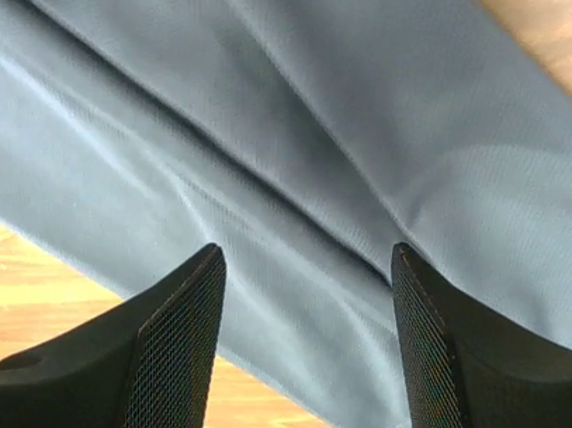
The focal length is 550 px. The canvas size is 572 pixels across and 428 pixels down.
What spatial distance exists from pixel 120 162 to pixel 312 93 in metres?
0.087

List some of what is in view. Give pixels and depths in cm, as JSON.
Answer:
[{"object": "strip", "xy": [295, 96], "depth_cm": 17.1}]

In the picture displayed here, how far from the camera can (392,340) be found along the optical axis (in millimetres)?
248

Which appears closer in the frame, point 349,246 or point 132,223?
point 349,246

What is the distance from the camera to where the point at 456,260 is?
0.661ft

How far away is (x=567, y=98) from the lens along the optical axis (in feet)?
0.471

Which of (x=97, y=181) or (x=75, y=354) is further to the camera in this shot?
(x=97, y=181)

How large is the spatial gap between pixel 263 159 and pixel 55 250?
0.443 feet

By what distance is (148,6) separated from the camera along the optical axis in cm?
16.3

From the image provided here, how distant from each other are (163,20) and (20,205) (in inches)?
5.25

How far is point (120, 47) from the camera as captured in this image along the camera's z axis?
0.579 feet

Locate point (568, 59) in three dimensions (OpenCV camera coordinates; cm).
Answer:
(7.4, -4.0, 13.7)

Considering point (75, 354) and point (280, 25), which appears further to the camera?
point (280, 25)

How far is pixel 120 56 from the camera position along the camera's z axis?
0.179m

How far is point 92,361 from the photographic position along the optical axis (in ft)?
0.256

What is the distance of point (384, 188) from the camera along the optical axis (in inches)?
7.35

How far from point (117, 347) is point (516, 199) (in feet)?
0.444

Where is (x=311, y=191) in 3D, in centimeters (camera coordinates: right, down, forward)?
(0.9, -0.8, 19.7)
